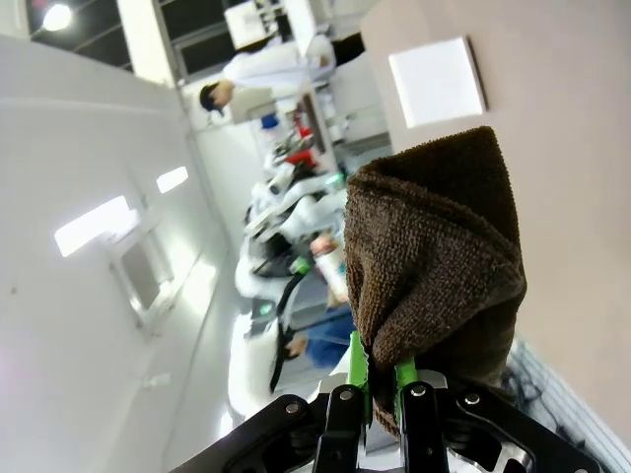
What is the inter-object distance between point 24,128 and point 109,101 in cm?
143.2

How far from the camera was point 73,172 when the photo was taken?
6.954 feet

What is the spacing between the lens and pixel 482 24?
0.34 m

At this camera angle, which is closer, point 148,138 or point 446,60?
point 446,60

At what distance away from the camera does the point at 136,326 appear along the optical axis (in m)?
2.44

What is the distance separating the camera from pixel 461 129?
50.8cm

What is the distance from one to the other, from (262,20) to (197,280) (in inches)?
137.04

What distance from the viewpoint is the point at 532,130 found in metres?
0.34

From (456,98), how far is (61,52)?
3.03m

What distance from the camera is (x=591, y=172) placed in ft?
0.88

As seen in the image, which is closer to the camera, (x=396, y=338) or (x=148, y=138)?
(x=396, y=338)

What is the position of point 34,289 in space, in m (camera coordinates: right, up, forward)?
(-1.454, -0.219, 1.494)

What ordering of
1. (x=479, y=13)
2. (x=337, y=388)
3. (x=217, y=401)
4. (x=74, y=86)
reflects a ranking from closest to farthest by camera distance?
(x=337, y=388)
(x=479, y=13)
(x=74, y=86)
(x=217, y=401)

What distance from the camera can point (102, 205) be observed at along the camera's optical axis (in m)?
2.43

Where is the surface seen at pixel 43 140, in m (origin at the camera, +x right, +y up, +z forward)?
(-1.722, 0.694, 1.803)

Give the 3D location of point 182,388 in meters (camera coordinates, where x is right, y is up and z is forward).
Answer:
(-1.097, -1.216, 2.812)

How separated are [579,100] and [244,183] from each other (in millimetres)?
5596

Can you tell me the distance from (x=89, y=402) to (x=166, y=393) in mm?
930

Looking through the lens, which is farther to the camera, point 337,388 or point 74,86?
point 74,86

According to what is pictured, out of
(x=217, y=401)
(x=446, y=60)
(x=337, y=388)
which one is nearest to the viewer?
(x=337, y=388)

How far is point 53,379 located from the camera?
1.42m

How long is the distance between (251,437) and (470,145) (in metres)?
0.12

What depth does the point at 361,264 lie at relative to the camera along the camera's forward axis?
13.1 cm
